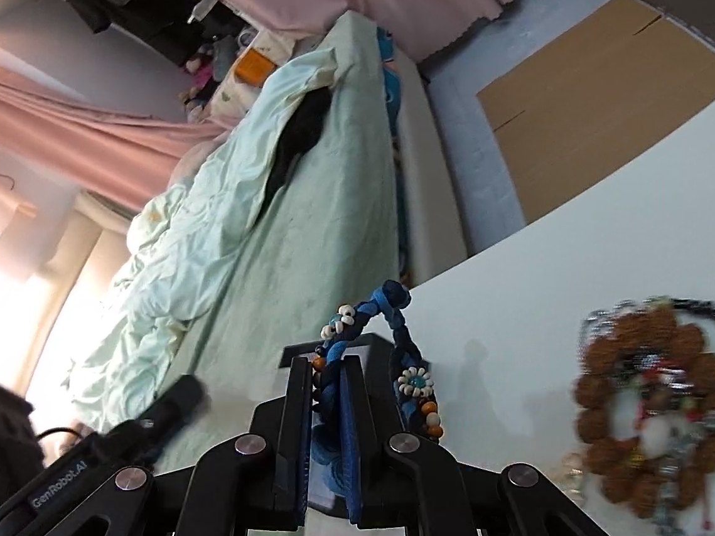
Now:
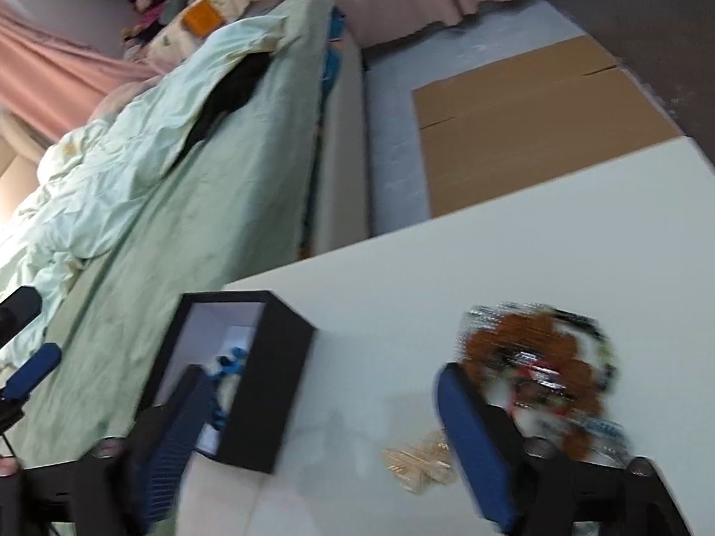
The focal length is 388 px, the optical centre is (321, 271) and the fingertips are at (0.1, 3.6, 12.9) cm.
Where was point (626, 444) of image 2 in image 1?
out of view
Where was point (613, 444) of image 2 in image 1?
out of view
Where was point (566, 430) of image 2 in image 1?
[698, 435]
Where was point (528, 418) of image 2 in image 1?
[658, 427]
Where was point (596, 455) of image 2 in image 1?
out of view
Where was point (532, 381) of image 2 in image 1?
[660, 386]
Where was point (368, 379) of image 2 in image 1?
[489, 412]
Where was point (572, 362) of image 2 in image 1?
[701, 357]
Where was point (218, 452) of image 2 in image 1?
[335, 507]
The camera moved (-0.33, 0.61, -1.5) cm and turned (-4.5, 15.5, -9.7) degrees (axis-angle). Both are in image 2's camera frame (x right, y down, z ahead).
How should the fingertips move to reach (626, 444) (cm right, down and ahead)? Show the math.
In image 1: out of view, so can't triangulate
Depth by eye ≈ 13.1 cm
Right of the camera ≈ 15.0 cm
Down from the camera ≈ 8.5 cm
From the fingertips = (right, down, depth) - fingertips = (15.0, 8.5, 13.1) - (0.1, 3.6, 12.9) = (14.9, 4.9, 0.2) cm
Between the fingers? no
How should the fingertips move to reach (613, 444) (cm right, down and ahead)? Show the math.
In image 1: out of view, so can't triangulate
Depth by eye ≈ 12.7 cm
Right of the camera ≈ 13.5 cm
Down from the camera ≈ 8.0 cm
From the fingertips = (right, down, depth) - fingertips = (13.5, 8.0, 12.7) - (0.1, 3.6, 12.9) = (13.4, 4.4, -0.2) cm
Between the fingers? no
